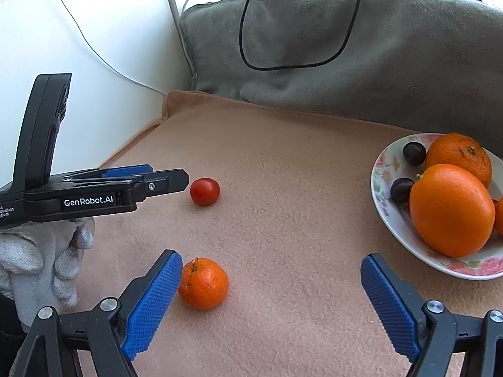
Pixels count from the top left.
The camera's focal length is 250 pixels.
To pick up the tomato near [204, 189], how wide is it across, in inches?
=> 1.3
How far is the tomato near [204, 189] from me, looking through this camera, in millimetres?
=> 258
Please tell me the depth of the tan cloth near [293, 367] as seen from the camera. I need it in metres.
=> 0.132
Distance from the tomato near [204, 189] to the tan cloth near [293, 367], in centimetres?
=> 19.2
